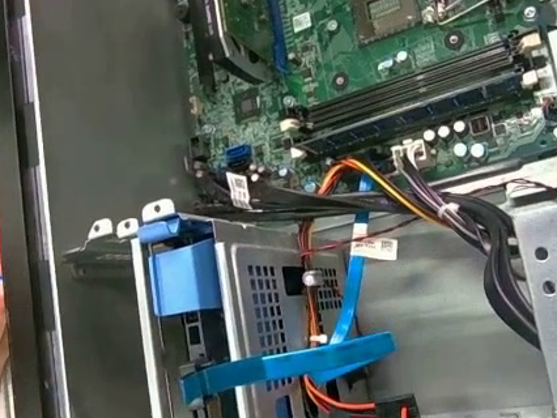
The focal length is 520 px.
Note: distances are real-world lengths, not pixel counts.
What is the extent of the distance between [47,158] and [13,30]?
0.067 metres

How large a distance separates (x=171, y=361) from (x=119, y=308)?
0.293 feet

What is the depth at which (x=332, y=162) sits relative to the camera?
1.077 ft

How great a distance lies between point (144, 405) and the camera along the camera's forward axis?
0.944ft

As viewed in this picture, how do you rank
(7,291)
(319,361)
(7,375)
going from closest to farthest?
1. (319,361)
2. (7,291)
3. (7,375)

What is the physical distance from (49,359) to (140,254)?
0.204 feet

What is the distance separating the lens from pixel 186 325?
217mm

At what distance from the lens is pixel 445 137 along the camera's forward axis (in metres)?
0.300

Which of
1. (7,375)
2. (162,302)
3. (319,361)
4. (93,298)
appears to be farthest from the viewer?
(7,375)

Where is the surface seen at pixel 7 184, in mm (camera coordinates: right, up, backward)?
(-126, 11, -250)

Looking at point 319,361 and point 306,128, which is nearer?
point 319,361

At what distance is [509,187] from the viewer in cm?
29.3

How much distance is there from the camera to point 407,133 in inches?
12.33

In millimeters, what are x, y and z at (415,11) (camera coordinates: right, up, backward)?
(86, 124, -327)

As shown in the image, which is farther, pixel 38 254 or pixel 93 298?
pixel 93 298

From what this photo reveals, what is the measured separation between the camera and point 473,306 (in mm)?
307

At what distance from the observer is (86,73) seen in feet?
0.998

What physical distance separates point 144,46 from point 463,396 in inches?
12.36

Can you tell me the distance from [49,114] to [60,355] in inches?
4.57

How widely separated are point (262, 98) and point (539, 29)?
18.3 cm

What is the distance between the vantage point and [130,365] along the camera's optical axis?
0.289m

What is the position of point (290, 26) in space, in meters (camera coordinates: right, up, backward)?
(0.009, 0.128, -0.373)

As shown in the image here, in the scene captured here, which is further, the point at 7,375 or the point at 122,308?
the point at 7,375
